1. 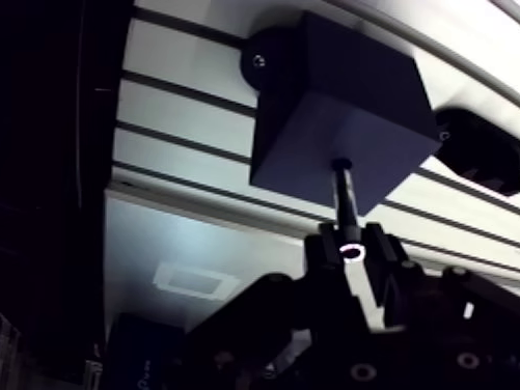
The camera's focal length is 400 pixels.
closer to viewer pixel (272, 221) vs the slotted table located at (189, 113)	slotted table located at (189, 113)
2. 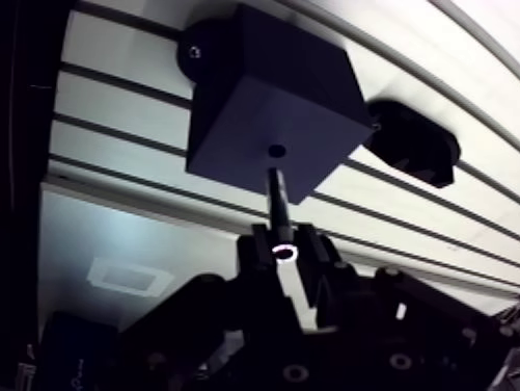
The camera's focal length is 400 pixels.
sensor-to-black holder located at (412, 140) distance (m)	0.278
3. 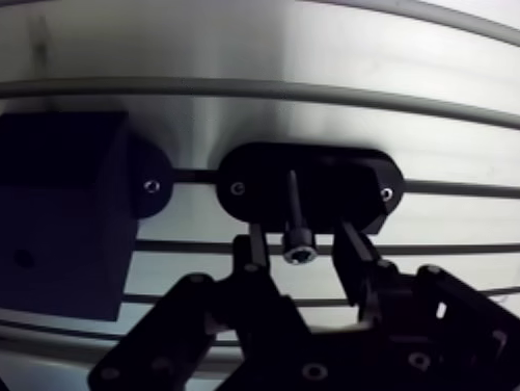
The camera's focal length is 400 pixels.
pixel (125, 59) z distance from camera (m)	0.172
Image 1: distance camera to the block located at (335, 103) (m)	0.165
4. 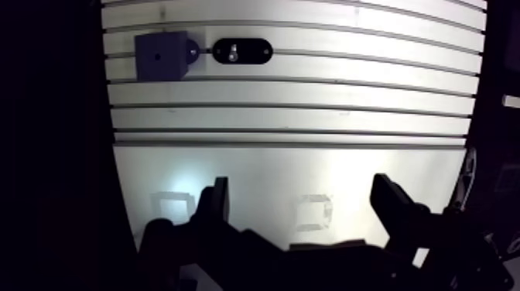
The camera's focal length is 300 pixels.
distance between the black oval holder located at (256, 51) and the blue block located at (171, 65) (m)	0.145
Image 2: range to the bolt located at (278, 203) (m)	0.187
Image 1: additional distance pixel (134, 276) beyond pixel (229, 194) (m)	0.136
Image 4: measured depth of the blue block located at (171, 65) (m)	0.442
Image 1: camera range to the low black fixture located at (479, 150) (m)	0.251
